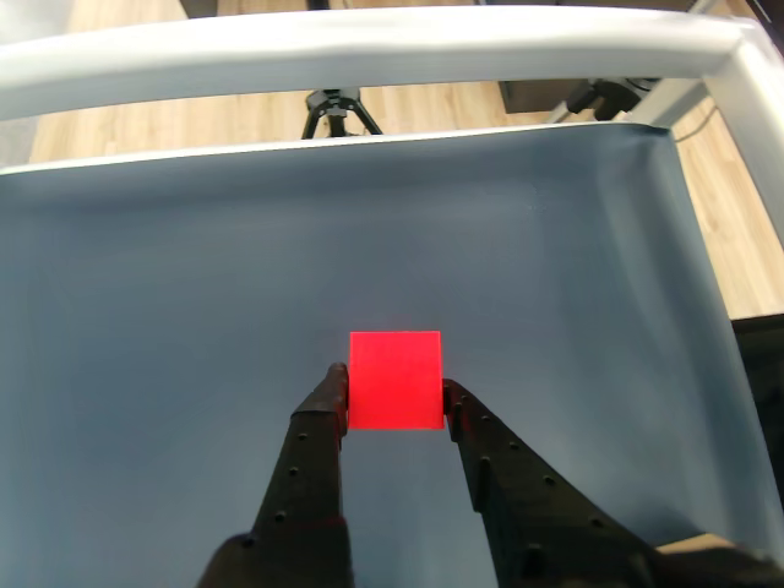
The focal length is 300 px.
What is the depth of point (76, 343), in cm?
21.6
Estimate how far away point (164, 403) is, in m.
0.210
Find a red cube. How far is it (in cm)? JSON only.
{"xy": [395, 380], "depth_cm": 11.9}
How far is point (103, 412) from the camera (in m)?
0.206
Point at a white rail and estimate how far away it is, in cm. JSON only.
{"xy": [368, 55], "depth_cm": 17.9}
